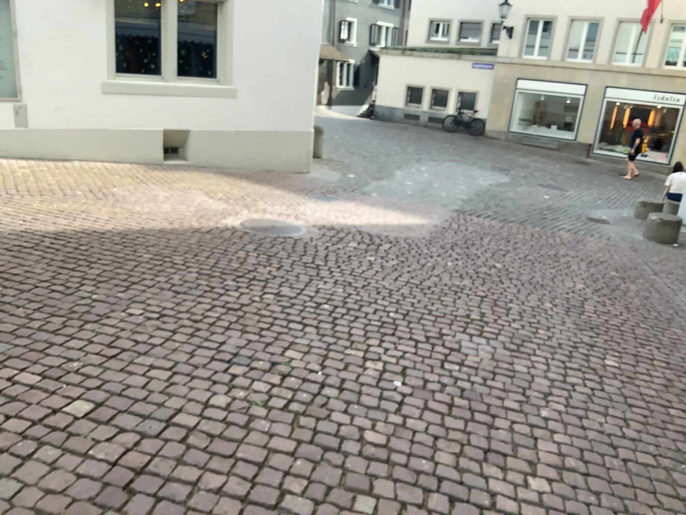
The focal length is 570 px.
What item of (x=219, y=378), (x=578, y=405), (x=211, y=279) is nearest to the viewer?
(x=219, y=378)

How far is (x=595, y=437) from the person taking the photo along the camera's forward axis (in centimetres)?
282

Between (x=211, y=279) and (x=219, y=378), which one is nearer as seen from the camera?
(x=219, y=378)

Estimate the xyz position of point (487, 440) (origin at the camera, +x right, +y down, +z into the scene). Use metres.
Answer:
(0.70, 0.84, 2.66)

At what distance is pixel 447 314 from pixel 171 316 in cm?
200

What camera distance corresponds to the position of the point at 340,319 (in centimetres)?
390

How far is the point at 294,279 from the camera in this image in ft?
15.3

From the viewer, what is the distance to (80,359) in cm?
285

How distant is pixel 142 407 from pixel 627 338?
363cm

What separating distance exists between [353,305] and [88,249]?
2.26m

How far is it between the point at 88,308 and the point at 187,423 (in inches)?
57.2

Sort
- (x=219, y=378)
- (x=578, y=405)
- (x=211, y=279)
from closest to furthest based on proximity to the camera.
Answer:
(x=219, y=378) < (x=578, y=405) < (x=211, y=279)

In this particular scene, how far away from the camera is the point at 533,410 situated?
9.84ft

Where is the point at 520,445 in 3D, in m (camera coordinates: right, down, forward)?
(0.84, 0.87, 2.65)

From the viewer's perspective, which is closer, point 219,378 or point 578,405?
point 219,378

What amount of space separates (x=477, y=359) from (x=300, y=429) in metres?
1.47

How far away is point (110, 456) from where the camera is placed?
7.07ft

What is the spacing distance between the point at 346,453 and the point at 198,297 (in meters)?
1.93

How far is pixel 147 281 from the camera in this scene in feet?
13.6

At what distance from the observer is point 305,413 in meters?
2.65

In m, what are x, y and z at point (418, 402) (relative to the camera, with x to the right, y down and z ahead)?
(0.41, 0.73, 2.90)

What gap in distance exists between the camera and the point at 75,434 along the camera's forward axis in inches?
88.6
